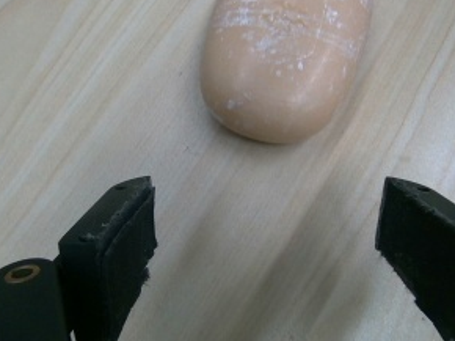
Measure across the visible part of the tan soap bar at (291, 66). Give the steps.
Real size ≈ 5.6 cm
Edge pixels: (201, 66), (356, 66)
Size in the image = 356 − 201 = 155 px
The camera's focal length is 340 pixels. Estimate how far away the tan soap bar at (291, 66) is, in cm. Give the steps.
Distance from the camera = focal length × real size / size in the image = 340 × 5.6 / 155 = 12.3 cm
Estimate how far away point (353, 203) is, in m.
0.131
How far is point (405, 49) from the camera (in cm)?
14.4
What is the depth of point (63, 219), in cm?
13.3
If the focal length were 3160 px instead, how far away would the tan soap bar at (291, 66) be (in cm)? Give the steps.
Distance from the camera = focal length × real size / size in the image = 3160 × 5.6 / 155 = 114.2 cm
